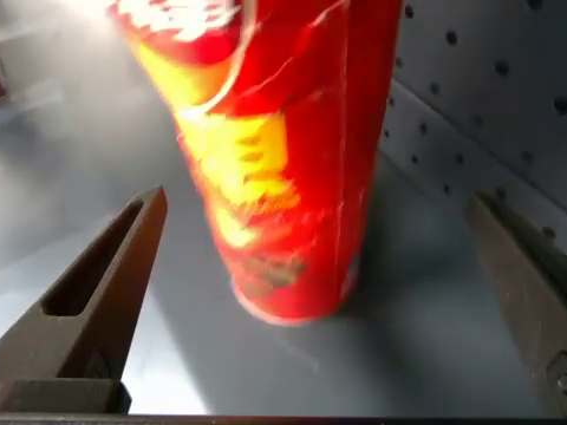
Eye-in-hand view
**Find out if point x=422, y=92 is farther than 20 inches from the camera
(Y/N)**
N

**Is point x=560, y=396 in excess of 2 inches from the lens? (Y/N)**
Y

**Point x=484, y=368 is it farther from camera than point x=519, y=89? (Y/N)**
Y

